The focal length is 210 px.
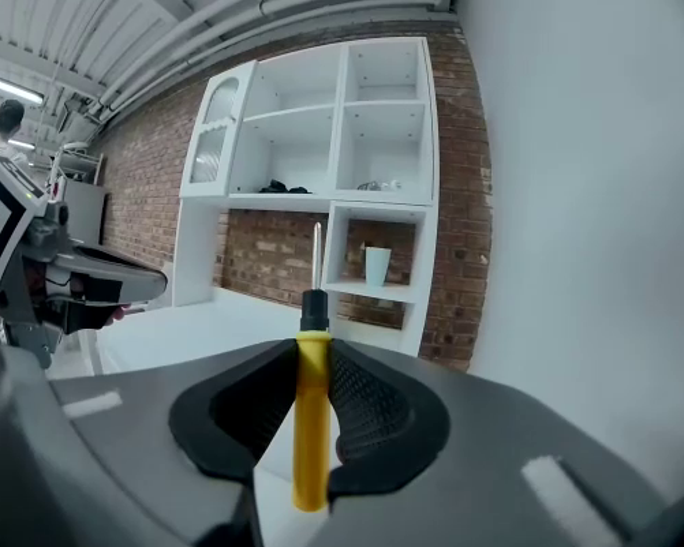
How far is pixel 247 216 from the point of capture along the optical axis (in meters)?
0.989

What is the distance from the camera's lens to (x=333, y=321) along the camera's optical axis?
2.677 feet

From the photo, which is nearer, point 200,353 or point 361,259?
point 200,353

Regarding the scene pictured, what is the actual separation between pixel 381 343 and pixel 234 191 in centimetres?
81.2

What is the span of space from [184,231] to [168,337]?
1.595ft

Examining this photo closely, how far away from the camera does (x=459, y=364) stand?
84.7cm

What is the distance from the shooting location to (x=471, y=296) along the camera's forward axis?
81.3cm

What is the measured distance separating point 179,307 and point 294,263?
592 millimetres

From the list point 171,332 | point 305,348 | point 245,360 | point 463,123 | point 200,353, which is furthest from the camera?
point 463,123

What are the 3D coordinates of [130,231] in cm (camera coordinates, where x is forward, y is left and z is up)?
(129.1, 191.5, 32.5)

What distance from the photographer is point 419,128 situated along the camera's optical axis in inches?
24.32

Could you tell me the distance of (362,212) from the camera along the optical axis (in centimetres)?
62.8

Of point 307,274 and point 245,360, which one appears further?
point 307,274

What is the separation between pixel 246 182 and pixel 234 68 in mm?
582

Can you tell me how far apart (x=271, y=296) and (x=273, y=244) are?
262 millimetres

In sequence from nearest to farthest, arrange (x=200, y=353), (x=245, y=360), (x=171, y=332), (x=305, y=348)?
(x=245, y=360), (x=305, y=348), (x=200, y=353), (x=171, y=332)

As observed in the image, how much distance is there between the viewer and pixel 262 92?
677mm

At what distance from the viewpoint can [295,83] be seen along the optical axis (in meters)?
0.718

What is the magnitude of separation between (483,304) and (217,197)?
1.159 m

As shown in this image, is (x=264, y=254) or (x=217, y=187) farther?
(x=264, y=254)

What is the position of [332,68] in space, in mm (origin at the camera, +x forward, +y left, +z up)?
(627, 17, 863)

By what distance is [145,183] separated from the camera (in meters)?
1.199

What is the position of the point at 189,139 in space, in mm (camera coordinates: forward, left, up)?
(1055, 1095, 946)
